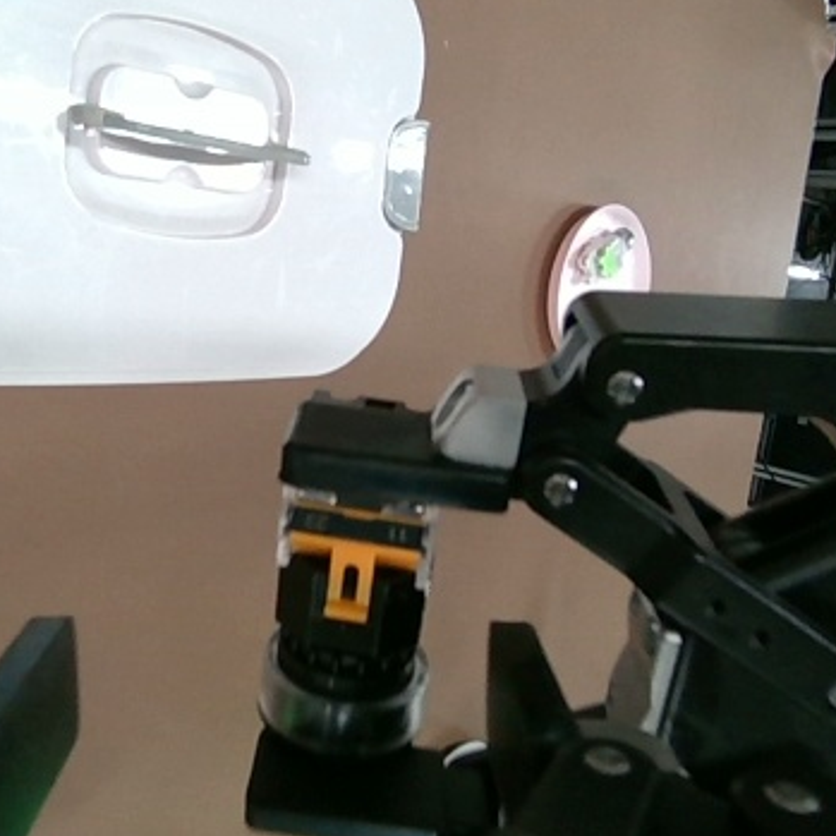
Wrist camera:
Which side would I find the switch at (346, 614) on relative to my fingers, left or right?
right

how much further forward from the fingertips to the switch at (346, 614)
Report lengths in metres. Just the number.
0.016

